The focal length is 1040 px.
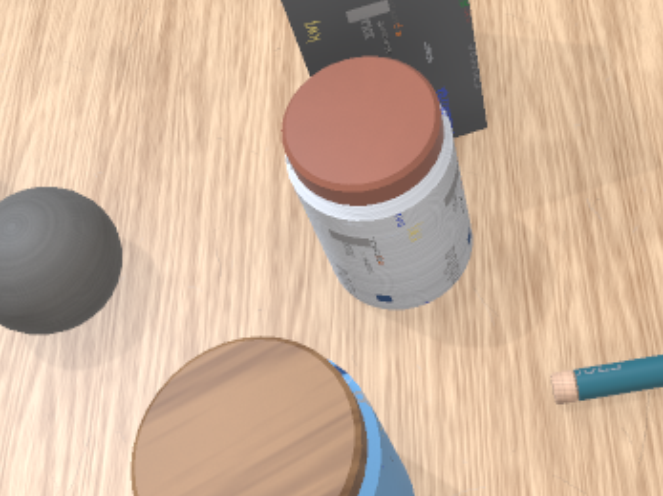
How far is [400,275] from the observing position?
0.447m

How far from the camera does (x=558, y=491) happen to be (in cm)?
43.5

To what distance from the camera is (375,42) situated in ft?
1.448

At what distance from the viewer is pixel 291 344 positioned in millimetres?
363

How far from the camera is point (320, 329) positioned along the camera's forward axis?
0.490 meters

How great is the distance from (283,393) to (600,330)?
17.1 centimetres

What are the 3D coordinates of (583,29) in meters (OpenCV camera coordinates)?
(0.133, -0.115, 0.534)

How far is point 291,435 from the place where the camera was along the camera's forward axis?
34.8 cm

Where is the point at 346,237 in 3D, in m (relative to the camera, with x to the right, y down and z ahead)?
(0.006, -0.004, 0.420)

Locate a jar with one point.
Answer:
[379,180]

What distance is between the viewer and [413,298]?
469 mm

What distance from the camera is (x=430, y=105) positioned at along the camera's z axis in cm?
39.6

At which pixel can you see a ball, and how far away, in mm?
(42, 260), 464 mm
